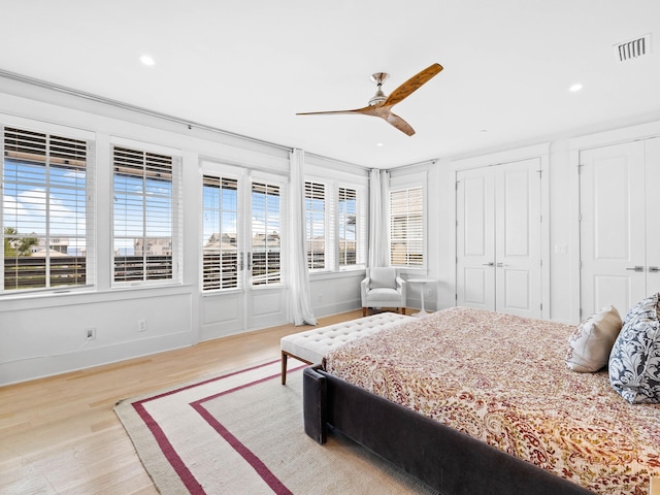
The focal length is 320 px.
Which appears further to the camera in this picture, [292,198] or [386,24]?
[292,198]

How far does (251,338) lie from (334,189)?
2.90 metres

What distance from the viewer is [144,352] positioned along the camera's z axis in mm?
3562

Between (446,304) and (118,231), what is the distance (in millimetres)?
4812

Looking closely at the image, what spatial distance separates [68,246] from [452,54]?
390 cm

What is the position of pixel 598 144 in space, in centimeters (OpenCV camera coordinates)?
(331, -126, 398)

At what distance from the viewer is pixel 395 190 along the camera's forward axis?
6254mm

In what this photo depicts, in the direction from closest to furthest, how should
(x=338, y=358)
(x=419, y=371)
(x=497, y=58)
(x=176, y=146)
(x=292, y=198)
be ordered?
(x=419, y=371) → (x=338, y=358) → (x=497, y=58) → (x=176, y=146) → (x=292, y=198)

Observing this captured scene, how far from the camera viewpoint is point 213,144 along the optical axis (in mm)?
4164

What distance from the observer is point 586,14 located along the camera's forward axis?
81.7 inches

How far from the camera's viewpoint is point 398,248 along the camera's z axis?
6.25m

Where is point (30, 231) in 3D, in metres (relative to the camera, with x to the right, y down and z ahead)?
(-2.77, -0.15, 2.98)

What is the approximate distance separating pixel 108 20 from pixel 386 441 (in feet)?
10.3

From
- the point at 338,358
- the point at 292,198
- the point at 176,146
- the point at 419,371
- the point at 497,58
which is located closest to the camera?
the point at 419,371

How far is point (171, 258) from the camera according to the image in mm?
3871

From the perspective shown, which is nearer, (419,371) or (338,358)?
(419,371)

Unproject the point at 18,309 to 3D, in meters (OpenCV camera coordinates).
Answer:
(-2.78, 0.56, 2.88)

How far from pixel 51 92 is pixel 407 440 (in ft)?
13.5

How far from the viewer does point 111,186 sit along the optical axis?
3408 mm

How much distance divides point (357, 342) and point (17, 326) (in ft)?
10.0

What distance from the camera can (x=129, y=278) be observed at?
3533 mm

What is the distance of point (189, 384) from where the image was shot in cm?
285

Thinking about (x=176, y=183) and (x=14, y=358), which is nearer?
(x=14, y=358)
